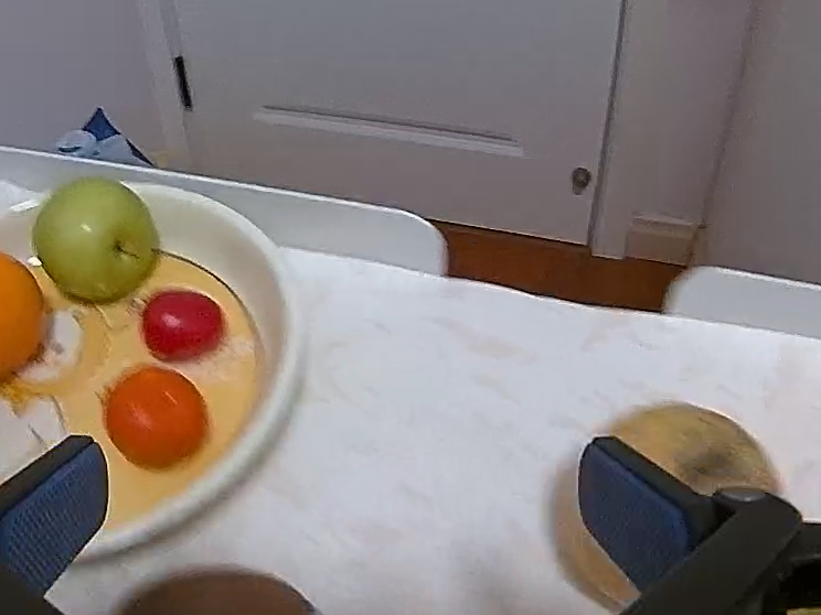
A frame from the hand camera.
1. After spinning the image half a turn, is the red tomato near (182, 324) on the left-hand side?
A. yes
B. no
B. no
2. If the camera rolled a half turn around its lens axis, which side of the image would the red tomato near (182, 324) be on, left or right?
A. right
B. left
A. right
